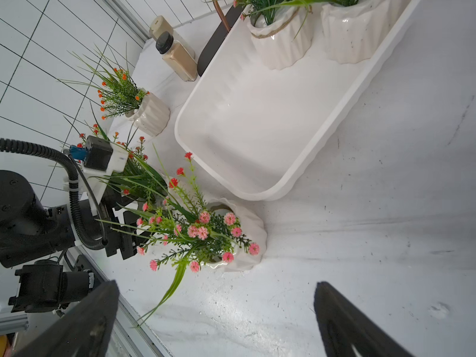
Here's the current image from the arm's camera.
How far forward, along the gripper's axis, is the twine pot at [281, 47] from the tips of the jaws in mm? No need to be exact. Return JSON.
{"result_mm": 317}
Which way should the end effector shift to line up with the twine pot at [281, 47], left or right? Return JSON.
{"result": "right"}
